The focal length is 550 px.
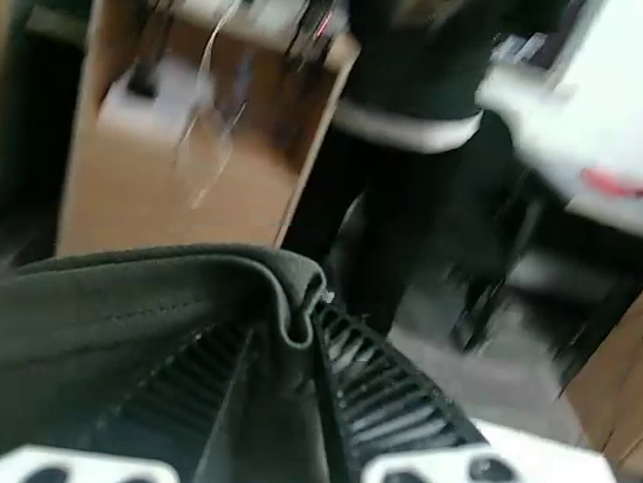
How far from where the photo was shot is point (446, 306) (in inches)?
92.16

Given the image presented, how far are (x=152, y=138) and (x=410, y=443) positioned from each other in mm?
1317

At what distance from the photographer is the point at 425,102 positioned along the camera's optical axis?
1.356 metres

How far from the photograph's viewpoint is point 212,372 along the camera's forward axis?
0.326 ft

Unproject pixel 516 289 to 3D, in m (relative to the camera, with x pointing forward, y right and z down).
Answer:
(2.355, 0.820, 0.199)

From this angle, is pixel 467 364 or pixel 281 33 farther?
pixel 467 364

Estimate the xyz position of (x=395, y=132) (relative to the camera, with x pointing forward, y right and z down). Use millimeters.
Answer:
(1425, 192, -285)

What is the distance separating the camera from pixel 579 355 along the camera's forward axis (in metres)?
2.223

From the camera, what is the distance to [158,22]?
60.20 inches

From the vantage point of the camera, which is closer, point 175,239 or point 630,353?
point 175,239

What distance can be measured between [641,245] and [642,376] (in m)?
0.591

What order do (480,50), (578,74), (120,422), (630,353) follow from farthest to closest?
(578,74) > (630,353) > (480,50) > (120,422)

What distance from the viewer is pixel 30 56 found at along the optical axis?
64.22 inches

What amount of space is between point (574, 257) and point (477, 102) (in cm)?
110.3

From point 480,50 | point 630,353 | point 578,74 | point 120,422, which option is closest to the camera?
point 120,422

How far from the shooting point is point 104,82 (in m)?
1.385

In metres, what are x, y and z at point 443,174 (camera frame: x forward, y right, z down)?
(1.488, 0.329, -0.181)

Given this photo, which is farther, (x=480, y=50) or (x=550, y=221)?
(x=550, y=221)

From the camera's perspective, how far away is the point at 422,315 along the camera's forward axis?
2229 millimetres

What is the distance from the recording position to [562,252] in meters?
2.224

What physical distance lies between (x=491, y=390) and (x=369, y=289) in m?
0.653

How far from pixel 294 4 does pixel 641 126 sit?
5.244 feet

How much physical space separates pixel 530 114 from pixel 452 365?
1131mm
